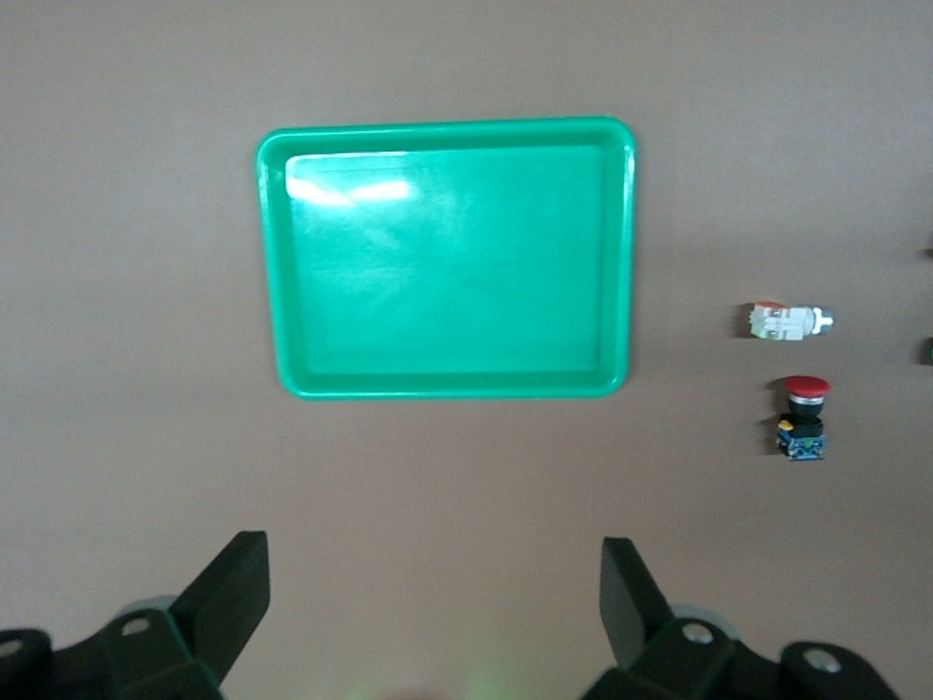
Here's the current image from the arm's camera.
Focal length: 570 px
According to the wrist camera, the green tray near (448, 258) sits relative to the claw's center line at 0.122 metres up.
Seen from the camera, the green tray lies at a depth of 0.539 metres.
